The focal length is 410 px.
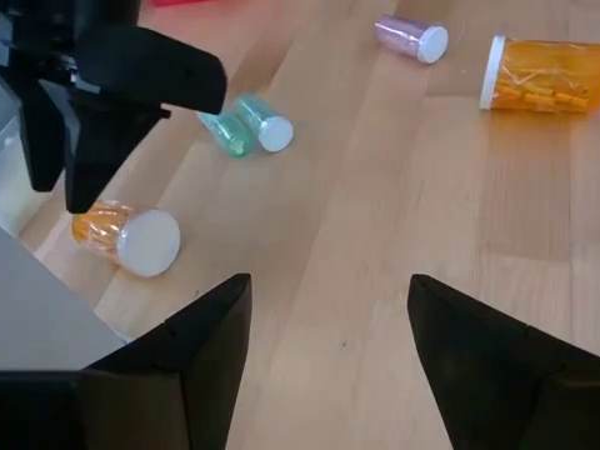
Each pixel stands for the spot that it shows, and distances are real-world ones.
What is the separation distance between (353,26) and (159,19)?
28.6 cm

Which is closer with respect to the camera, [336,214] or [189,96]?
[189,96]

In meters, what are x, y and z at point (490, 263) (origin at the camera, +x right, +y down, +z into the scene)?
(0.107, 0.021, 0.228)

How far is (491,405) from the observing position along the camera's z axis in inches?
2.66

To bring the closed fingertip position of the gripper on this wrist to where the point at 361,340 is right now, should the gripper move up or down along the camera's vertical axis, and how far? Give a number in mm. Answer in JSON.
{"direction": "down", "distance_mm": 43}

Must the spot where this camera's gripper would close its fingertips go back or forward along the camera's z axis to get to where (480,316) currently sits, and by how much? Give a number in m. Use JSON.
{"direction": "back", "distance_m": 0.032}

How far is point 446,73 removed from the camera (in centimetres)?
33.1

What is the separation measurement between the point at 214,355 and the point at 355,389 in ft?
0.49

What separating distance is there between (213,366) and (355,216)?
204mm

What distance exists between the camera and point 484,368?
69mm

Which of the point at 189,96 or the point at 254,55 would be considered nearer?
the point at 189,96

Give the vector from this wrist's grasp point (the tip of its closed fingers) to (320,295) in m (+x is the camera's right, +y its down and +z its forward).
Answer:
(0.004, 0.022, 0.134)

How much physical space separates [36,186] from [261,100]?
18.0 cm

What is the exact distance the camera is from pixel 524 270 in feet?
0.73

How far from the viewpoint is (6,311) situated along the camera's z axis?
142 mm

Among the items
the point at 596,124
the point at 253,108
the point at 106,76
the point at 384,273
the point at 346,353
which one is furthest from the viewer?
the point at 253,108

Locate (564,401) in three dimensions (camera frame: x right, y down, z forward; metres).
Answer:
(0.034, 0.022, 0.051)

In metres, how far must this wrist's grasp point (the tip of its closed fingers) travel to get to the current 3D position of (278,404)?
0.13

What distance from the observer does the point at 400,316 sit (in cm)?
22.4

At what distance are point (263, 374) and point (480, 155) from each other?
0.653 feet

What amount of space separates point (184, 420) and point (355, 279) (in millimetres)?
187

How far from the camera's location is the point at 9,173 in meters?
0.33

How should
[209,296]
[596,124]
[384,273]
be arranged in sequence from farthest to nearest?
[596,124], [384,273], [209,296]

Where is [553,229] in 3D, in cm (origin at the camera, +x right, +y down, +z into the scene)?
(14.4, 0.3, 23.1)

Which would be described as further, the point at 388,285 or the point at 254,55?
the point at 254,55

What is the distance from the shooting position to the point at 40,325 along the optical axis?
158 mm

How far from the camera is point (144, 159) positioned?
0.37 metres
